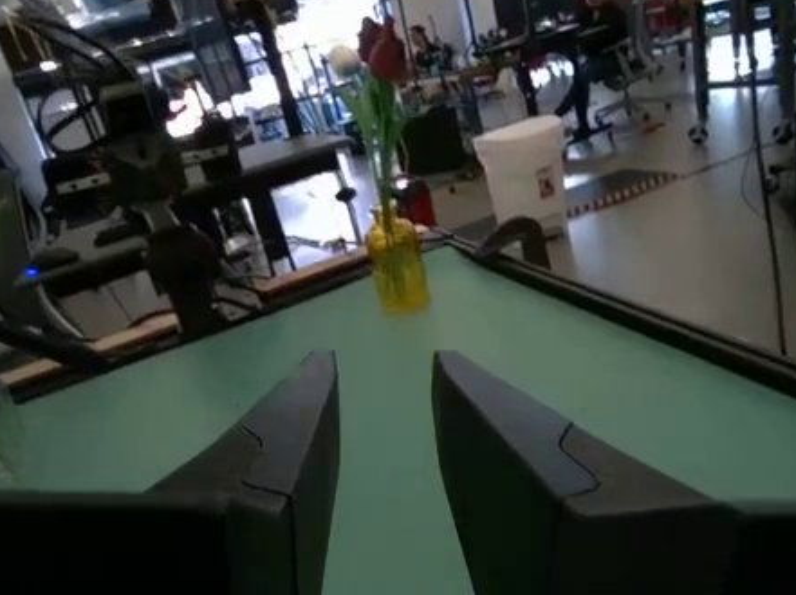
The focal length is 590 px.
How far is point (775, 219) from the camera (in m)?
2.66
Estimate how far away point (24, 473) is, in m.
0.57
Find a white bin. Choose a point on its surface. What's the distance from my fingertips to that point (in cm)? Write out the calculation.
Where the fingertips would meet: pixel (390, 372), depth ≈ 10.9 cm
White bin: pixel (518, 150), depth ≈ 295.0 cm
Ahead = object depth - fingertip depth = 295.0 - 10.9 = 284.1 cm
Right of the fingertips ≈ 92.9 cm
Down from the fingertips ≈ -63.8 cm
Total distance = √(ahead² + right² + down²) = √(284.1² + 92.9² + (-63.8)²) = 305.6 cm
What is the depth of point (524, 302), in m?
0.64
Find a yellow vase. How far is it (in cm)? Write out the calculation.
Location: (394, 251)
Opposite edges: (371, 265), (421, 255)
Apparent span = √((421 - 371)² + (265 - 255)²) = 51 px
Physical span ≈ 6.0 cm
Depth = focal length × physical span / apparent span = 590 × 6.0 / 51 = 69.4 cm
